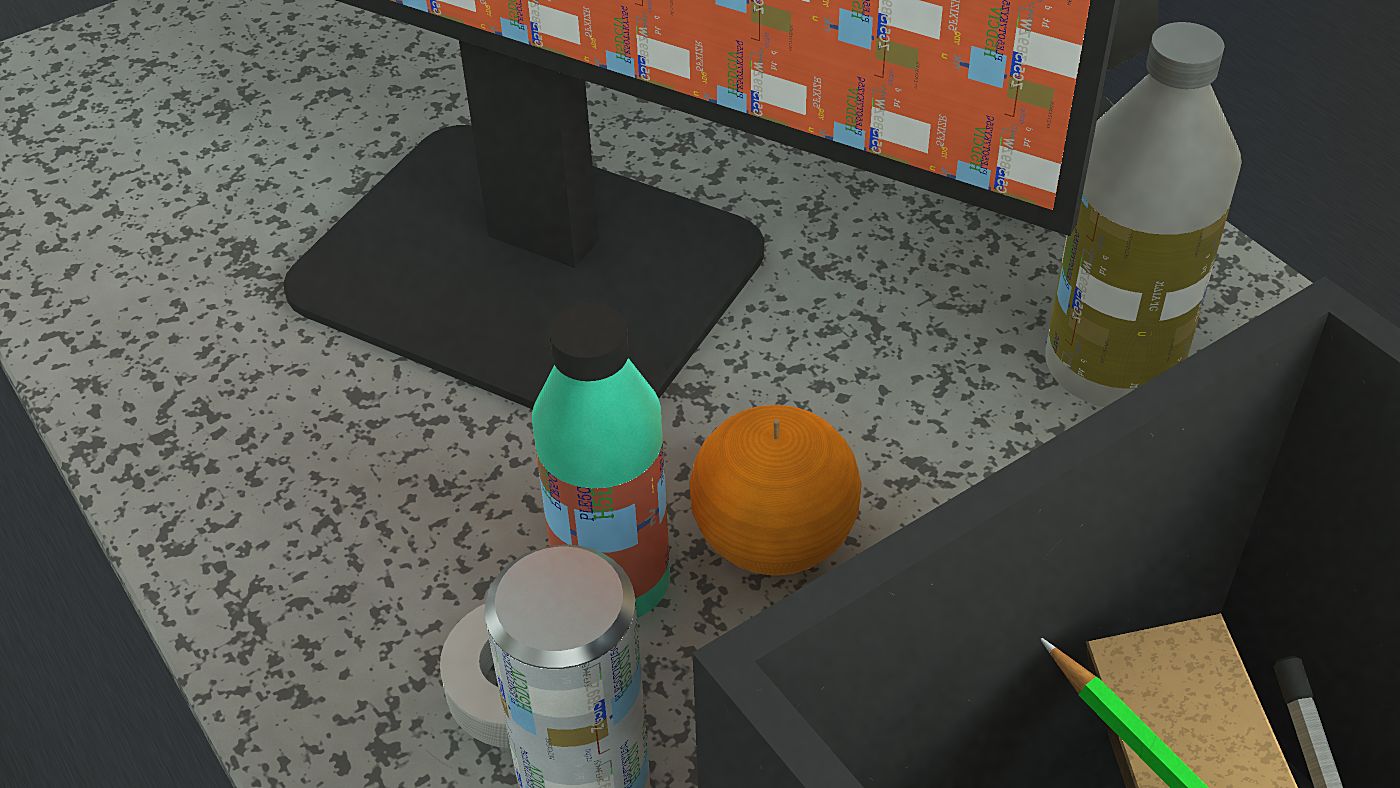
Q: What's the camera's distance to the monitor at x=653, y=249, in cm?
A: 88.7
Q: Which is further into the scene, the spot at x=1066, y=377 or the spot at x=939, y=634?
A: spot at x=1066, y=377
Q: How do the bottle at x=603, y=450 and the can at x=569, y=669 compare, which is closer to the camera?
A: can
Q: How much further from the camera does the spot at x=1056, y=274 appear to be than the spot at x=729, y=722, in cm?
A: 42.2
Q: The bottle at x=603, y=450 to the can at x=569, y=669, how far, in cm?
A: 11.2
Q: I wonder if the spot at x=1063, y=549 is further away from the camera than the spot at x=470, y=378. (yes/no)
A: No
